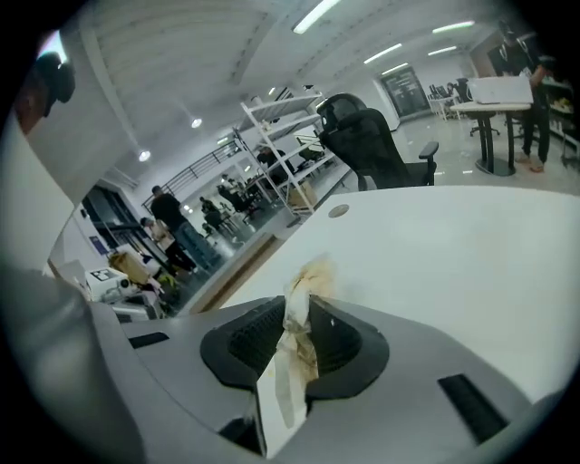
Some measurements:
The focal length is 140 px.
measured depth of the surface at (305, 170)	2.1 m.
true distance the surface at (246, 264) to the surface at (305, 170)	1.7 m.
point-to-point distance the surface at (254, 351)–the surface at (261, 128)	2.2 m.
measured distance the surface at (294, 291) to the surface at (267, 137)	2.1 m.
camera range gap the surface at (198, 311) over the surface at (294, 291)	1.3 m.
